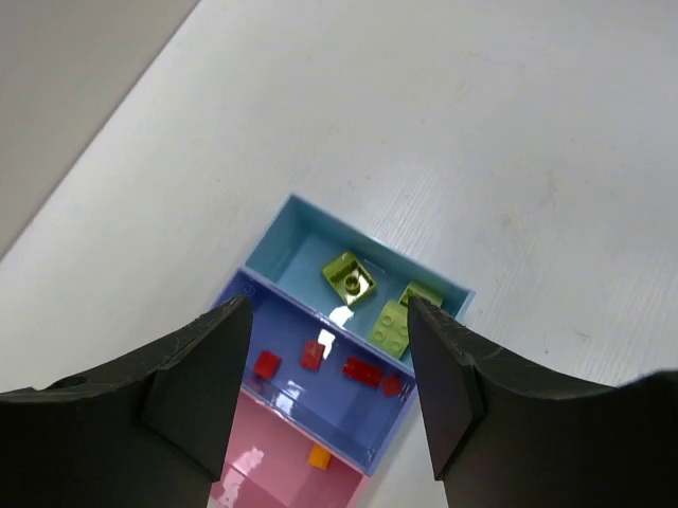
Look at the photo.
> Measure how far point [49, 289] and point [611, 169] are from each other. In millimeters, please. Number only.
569
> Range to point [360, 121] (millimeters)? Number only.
435
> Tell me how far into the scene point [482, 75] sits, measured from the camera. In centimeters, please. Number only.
43.6
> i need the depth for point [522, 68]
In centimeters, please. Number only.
43.4
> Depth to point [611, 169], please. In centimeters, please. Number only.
39.3
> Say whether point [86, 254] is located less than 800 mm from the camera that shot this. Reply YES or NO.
YES
